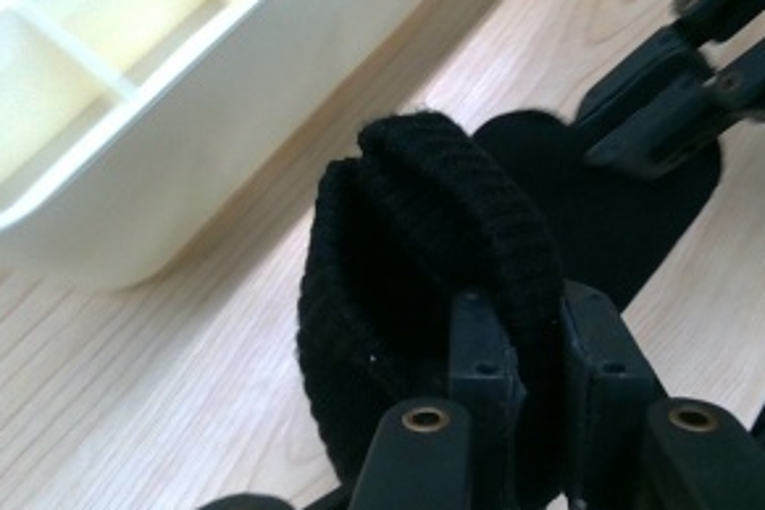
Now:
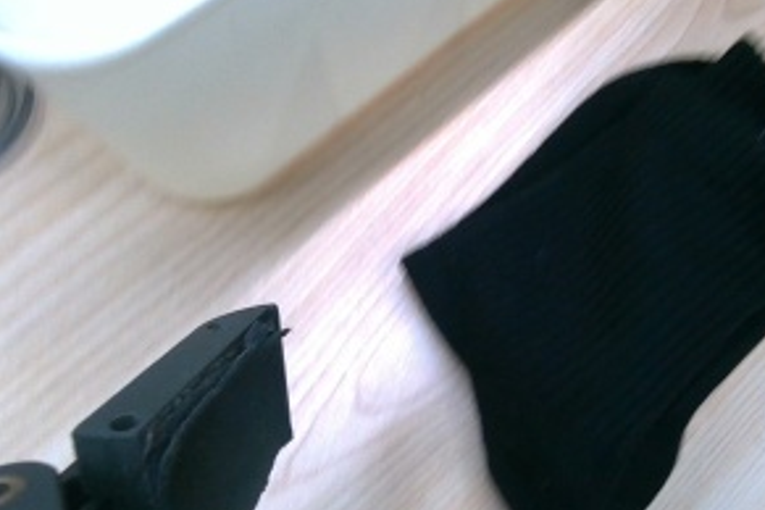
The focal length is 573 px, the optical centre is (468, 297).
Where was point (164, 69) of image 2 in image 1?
[60, 220]
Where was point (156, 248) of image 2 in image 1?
[72, 337]
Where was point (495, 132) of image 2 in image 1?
hidden
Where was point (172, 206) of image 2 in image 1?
[80, 292]
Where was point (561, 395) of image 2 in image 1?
hidden
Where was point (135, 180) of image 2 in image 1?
[37, 270]
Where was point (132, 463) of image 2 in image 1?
on the gripper
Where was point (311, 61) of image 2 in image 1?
[198, 162]
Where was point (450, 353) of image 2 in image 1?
hidden
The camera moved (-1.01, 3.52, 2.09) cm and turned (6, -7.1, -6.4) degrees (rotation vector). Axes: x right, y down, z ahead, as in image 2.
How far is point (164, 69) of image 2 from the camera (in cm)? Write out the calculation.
In image 1: (60, 220)
Lens distortion: small
Without the rotation = (60, 220) rotated by (-6, 7.1, 6.4) degrees = (169, 246)
Parallax in y = 246 − 69 = 177 px
Pixels from centre = 246 − 297 = -51 px
Depth = (focal length × move down − pixels from centre × move ahead) ÷ parallax = (573 × 3.52 − (-51) × 2.09) ÷ 177 = (2016.96 − (-106.59)) ÷ 177 = 2123.55 ÷ 177 = 12.0 cm
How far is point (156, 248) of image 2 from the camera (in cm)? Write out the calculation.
In image 1: (72, 337)
Lens distortion: small
Without the rotation = (72, 337) rotated by (-6, 7.1, 6.4) degrees = (161, 355)
Parallax in y = 355 − 248 = 107 px
Pixels from centre = 355 − 297 = 58 px
Depth = (focal length × move down − pixels from centre × move ahead) ÷ parallax = (573 × 3.52 − 58 × 2.09) ÷ 107 = (2016.96 − 121.22) ÷ 107 = 1895.74 ÷ 107 = 17.7 cm
